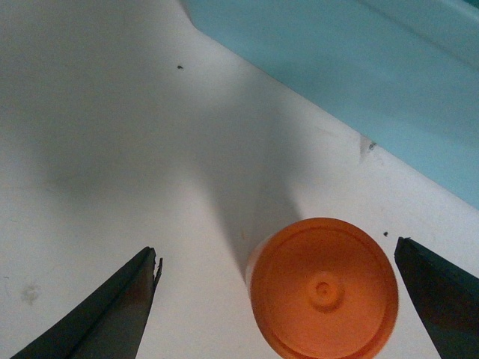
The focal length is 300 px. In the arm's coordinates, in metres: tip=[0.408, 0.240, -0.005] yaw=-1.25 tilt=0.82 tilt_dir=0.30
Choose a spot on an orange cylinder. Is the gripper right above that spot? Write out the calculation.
Orange cylinder: pixel (321, 288)
Going straight down, the gripper lands at: (263, 249)
Error right in the picture ≈ 0.017 m
Error up in the picture ≈ -0.012 m
Picture right, in the arm's axes = (cos(yaw), sin(yaw)) = (cos(-1.25), sin(-1.25)) = (0.315, -0.949)
Picture up, in the arm's axes = (-sin(yaw), cos(yaw)) = (0.949, 0.315)
Move = error right × picture right + error up × picture up = 0.017 × (0.315, -0.949) + (-0.012) × (0.949, 0.315) = (-0.006, -0.020) m
Goal = tip + move = (0.408, 0.240) + (-0.006, -0.020) = (0.402, 0.220) m
Distance to move = √((-0.006)² + (-0.020)²) = 0.021 m
Lined up (within 0.02 m)? 0.021 ≥ 0.02, so no
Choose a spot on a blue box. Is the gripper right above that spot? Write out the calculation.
Blue box: pixel (359, 60)
Going straight down, the gripper lands at: (263, 249)
Error right in the picture ≈ 0.043 m
Error up in the picture ≈ 0.082 m
Picture right, in the arm's axes = (cos(yaw), sin(yaw)) = (cos(-1.25), sin(-1.25)) = (0.315, -0.949)
Picture up, in the arm's axes = (-sin(yaw), cos(yaw)) = (0.949, 0.315)
Move = error right × picture right + error up × picture up = 0.043 × (0.315, -0.949) + 0.082 × (0.949, 0.315) = (0.091, -0.015) m
Goal = tip + move = (0.408, 0.240) + (0.091, -0.015) = (0.499, 0.225) m
Distance to move = √(0.091² + (-0.015)²) = 0.092 m
Lined up (within 0.02 m)? 0.092 ≥ 0.02, so no
